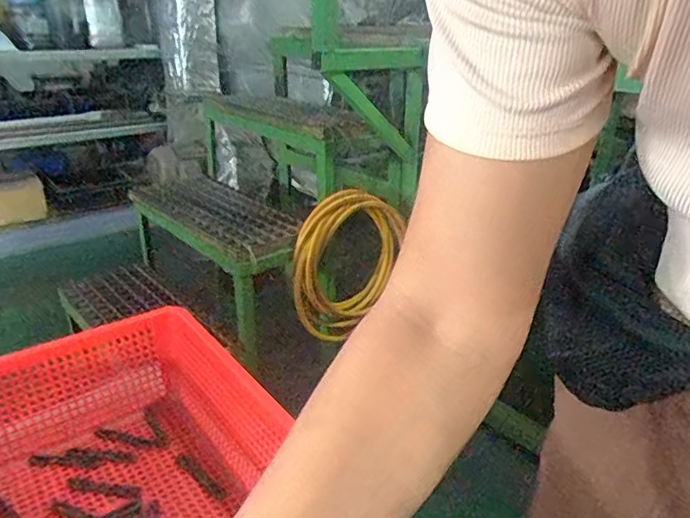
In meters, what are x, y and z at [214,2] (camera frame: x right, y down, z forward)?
(-0.546, -1.073, 2.207)

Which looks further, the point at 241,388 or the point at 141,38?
the point at 141,38

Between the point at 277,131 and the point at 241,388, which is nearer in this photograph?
the point at 241,388

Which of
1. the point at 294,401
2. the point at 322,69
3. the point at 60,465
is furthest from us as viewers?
the point at 294,401

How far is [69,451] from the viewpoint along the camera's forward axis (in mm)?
505

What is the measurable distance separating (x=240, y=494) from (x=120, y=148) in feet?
7.728

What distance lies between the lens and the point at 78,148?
92.84 inches

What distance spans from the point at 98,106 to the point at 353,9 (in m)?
1.351

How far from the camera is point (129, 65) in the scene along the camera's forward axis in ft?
7.766

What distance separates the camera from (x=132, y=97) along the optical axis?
2367 mm

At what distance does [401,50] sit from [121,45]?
1645mm

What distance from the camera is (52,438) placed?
0.505 meters

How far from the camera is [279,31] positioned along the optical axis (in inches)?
66.45

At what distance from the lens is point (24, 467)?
19.09 inches

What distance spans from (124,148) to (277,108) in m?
1.153

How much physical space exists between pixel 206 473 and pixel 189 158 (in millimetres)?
1880

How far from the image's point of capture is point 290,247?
1278 mm

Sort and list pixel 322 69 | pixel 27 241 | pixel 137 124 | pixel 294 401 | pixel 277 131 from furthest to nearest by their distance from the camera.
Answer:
1. pixel 137 124
2. pixel 27 241
3. pixel 277 131
4. pixel 294 401
5. pixel 322 69

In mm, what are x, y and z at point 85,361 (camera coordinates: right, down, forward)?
(-254, 100, 515)

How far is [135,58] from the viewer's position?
7.732 ft

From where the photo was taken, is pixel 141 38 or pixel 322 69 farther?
pixel 141 38

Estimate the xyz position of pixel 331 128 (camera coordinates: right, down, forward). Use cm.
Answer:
(-3.2, -29.9, 121.1)

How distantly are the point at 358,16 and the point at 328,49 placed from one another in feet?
2.516
